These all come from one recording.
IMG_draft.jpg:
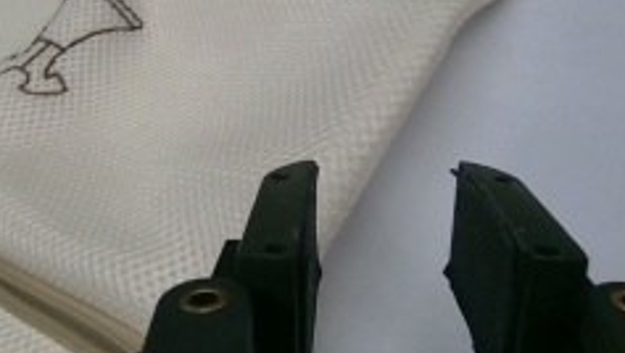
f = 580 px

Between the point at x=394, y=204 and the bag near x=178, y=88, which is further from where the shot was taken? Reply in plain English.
The bag near x=178, y=88, I'd say.

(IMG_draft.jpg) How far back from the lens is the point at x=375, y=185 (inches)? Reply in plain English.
Its depth is about 8.7 inches.

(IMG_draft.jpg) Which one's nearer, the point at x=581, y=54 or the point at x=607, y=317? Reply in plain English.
The point at x=607, y=317, I think.

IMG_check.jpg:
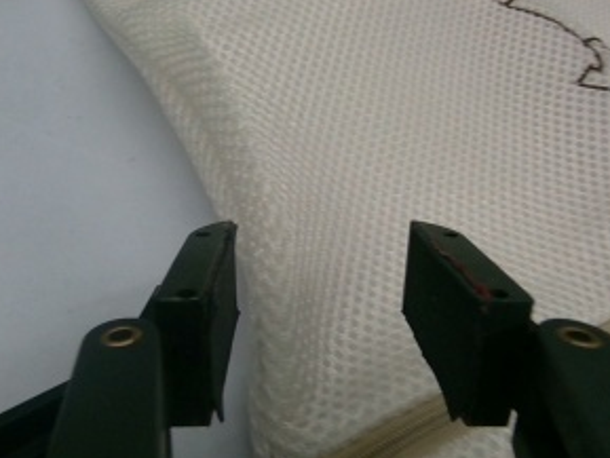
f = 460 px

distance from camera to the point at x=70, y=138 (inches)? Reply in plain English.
Roughly 6.7 inches.

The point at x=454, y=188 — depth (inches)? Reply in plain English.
Somewhere near 7.2 inches.

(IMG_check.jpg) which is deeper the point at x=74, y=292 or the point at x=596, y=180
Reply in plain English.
The point at x=596, y=180 is farther.

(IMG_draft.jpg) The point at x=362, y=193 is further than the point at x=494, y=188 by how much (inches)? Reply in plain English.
The gap is 5.0 inches.

